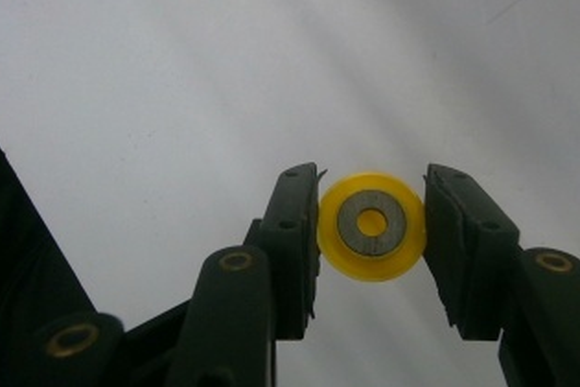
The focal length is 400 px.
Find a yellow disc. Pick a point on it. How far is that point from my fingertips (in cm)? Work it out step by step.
Where the fingertips would meet: at (371, 218), depth ≈ 11.2 cm
Yellow disc: at (365, 266), depth ≈ 8.9 cm
Ahead = object depth - fingertip depth = 8.9 - 11.2 = -2.3 cm
Right of the fingertips ≈ -0.3 cm
Down from the fingertips ≈ 0.9 cm
Total distance = √(ahead² + right² + down²) = √((-2.3)² + (-0.3)² + 0.9²) = 2.5 cm
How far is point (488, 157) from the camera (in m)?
0.170
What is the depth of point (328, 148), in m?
0.174
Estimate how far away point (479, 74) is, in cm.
17.5
